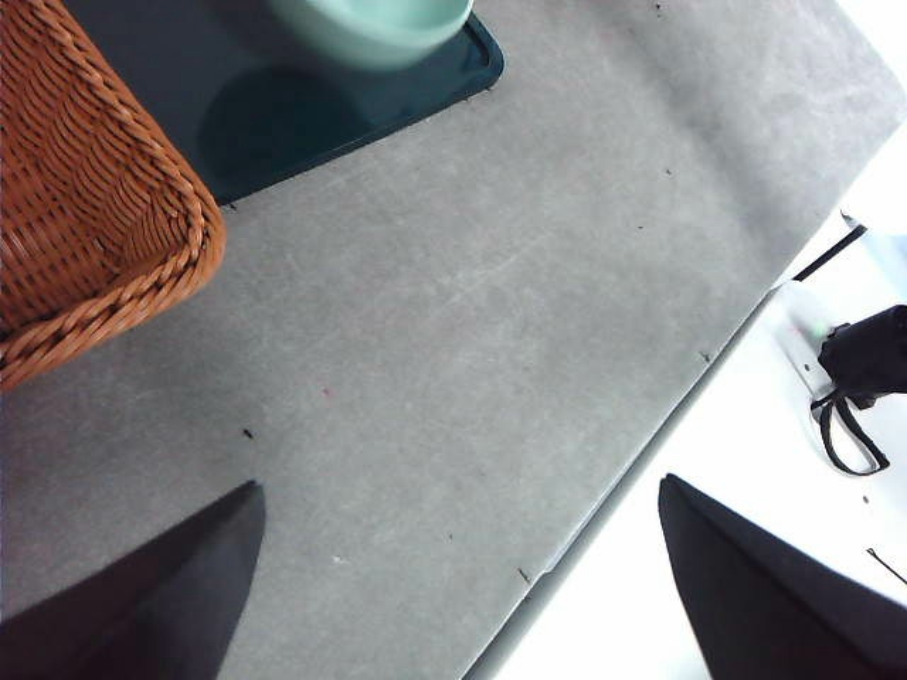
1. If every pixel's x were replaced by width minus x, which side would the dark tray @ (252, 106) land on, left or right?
right
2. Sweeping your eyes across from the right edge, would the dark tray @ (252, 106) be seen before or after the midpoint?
after
